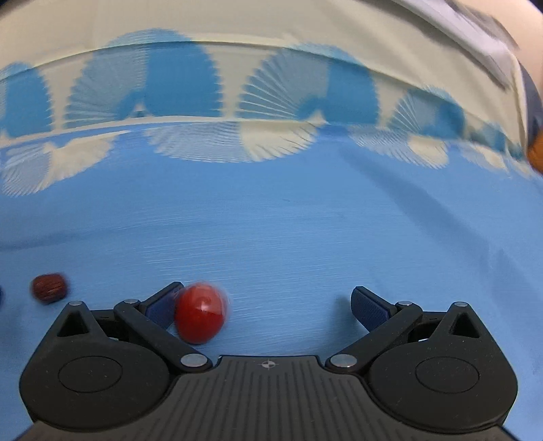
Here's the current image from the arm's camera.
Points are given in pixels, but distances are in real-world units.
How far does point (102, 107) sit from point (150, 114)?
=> approx 9.0 cm
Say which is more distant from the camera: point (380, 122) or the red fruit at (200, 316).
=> Point (380, 122) is the more distant one.
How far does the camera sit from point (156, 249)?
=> About 20.6 cm from the camera.
